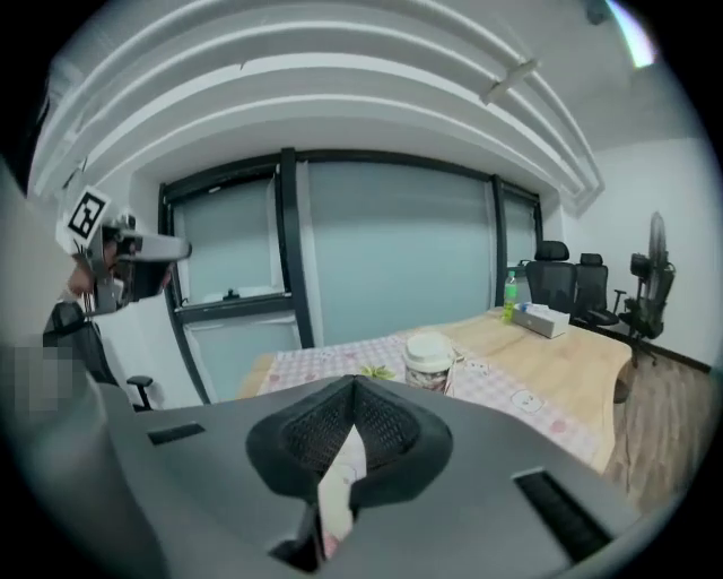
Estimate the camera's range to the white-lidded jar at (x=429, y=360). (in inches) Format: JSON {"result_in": 9.4}
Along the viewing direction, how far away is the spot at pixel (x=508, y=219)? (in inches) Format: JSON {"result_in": 49.8}
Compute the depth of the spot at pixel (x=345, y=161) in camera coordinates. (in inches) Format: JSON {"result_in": 36.5}
